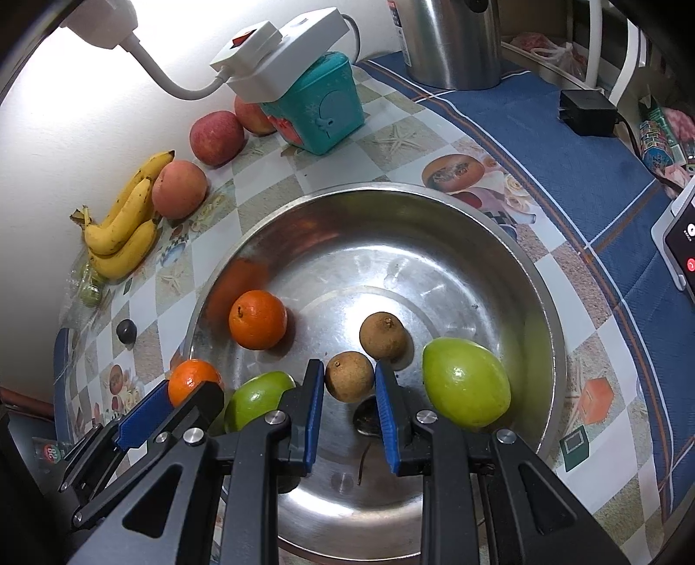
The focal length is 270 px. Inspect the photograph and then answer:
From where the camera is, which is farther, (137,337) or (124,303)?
(124,303)

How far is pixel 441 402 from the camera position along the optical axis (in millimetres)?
116

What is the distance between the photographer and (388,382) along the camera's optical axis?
0.103m

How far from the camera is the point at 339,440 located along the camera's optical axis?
0.150 m

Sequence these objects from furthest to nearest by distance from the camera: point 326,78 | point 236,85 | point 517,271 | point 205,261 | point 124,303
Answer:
point 124,303, point 205,261, point 326,78, point 236,85, point 517,271

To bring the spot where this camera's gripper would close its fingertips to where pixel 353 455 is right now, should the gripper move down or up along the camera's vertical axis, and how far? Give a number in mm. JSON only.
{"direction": "down", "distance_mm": 60}

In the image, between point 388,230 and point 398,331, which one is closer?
point 398,331

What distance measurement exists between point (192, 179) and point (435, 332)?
290mm

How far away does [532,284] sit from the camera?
11.1cm

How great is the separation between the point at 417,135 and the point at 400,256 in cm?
13.0

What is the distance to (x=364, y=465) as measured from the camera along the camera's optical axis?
0.459 feet

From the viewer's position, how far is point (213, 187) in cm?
27.9

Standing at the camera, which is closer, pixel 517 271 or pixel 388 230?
pixel 517 271

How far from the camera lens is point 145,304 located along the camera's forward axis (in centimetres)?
25.2

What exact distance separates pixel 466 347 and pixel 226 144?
331 mm

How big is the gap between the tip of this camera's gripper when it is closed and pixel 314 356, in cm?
4.8

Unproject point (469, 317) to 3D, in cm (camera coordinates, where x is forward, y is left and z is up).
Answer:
(14.7, -7.4, -1.1)

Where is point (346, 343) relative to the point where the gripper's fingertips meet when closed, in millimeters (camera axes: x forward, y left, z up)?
(39, 1, 8)

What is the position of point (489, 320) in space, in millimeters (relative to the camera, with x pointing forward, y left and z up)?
(141, -84, -12)

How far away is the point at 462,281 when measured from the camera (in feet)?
0.501

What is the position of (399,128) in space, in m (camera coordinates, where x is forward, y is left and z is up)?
(0.215, -0.052, 0.164)

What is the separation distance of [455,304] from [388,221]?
6.8 centimetres

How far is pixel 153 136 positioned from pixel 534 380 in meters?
0.508

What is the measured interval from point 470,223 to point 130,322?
34.6 centimetres

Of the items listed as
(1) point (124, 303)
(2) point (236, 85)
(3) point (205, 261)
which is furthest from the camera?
(1) point (124, 303)

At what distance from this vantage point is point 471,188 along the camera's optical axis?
172mm

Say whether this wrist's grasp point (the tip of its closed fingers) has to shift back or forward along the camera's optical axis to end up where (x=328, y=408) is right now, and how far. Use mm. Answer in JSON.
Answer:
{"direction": "forward", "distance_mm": 29}
